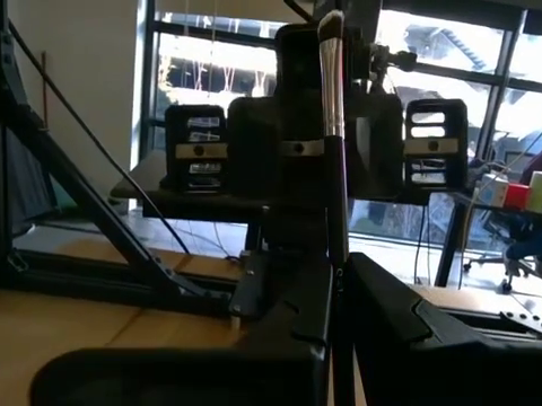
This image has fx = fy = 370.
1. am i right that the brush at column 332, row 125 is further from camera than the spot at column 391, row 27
no
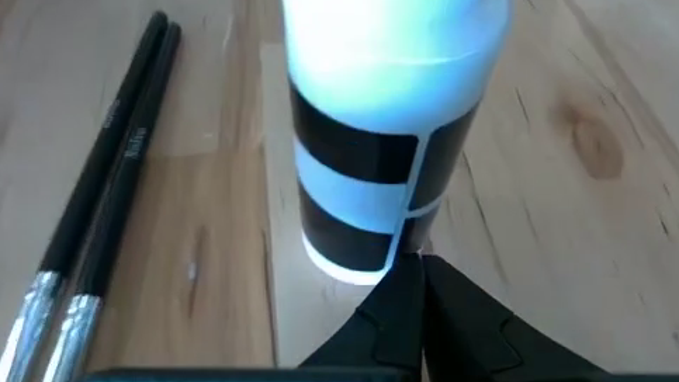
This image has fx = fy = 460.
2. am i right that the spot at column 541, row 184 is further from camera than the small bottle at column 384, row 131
yes
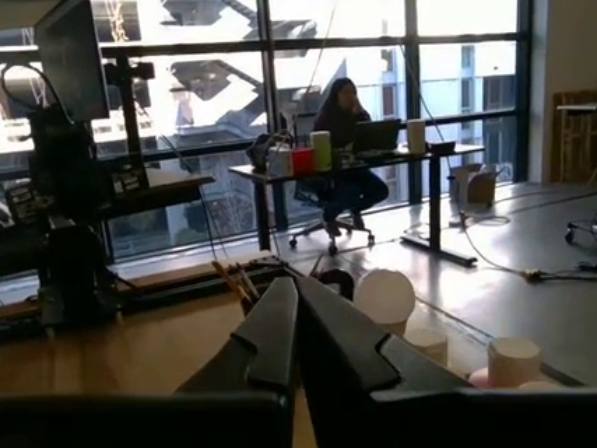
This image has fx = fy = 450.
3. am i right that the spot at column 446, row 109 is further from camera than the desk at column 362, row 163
yes
